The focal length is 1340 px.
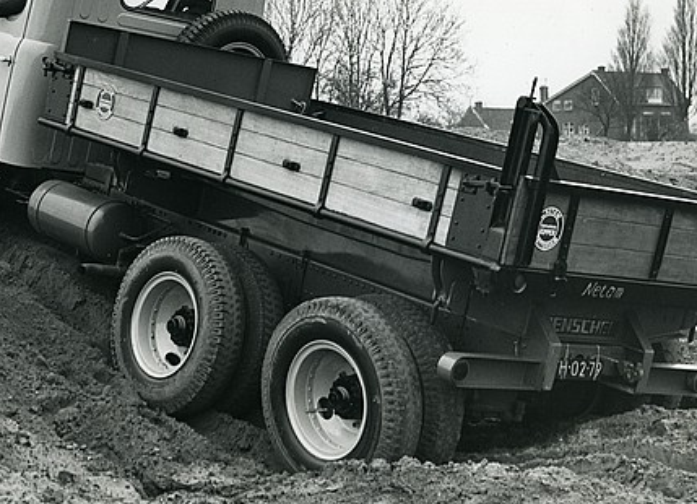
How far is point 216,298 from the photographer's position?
6979 mm

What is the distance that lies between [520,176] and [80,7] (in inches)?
162

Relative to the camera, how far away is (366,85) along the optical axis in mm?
33748

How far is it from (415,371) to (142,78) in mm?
2577

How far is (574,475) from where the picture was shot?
580 cm

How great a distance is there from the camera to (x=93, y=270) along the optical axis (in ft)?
26.9

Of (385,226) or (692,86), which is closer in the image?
(385,226)

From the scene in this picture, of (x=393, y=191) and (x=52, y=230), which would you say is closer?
(x=393, y=191)

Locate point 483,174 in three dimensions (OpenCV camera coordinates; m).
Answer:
(0.58, -0.33, 5.84)

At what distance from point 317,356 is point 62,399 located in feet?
4.87

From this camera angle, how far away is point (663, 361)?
7158 millimetres

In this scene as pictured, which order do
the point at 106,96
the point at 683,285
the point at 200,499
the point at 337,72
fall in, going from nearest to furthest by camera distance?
1. the point at 200,499
2. the point at 683,285
3. the point at 106,96
4. the point at 337,72

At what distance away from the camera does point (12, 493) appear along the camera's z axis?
212 inches

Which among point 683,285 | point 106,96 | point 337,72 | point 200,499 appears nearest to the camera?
point 200,499

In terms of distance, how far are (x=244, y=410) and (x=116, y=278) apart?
1562mm

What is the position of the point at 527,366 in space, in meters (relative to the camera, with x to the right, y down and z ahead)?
(0.81, 0.52, 6.26)

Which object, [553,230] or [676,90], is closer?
[553,230]

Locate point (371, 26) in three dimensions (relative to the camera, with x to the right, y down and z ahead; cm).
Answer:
(58, -575, 3429)

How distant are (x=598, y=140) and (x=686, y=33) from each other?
11.7 m

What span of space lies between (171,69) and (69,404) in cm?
229

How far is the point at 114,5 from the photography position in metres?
8.97

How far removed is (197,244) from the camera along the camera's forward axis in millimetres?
7222

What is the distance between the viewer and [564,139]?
26136 mm
